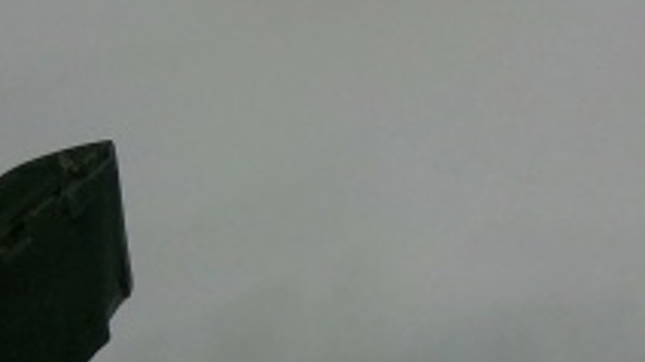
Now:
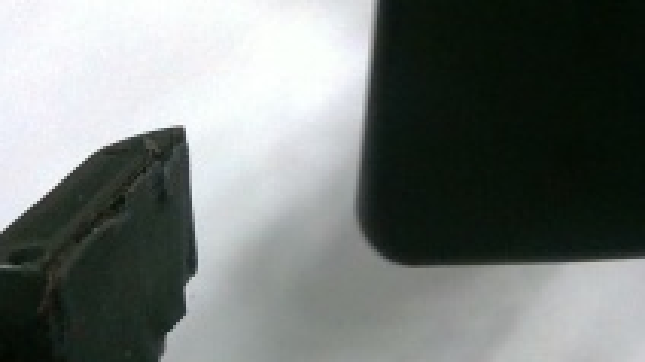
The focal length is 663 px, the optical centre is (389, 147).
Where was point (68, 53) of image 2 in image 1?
out of view
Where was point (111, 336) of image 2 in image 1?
on the gripper
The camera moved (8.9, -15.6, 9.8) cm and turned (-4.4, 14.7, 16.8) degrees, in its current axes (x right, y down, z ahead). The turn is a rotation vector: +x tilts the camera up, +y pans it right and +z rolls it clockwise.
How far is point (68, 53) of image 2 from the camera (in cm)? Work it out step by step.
Match in image 1: out of view, so can't triangulate
Estimated depth ≈ 29.3 cm
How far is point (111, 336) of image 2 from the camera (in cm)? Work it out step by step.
Match in image 1: it moves with the camera, so can't triangulate
Estimated depth ≈ 6.9 cm
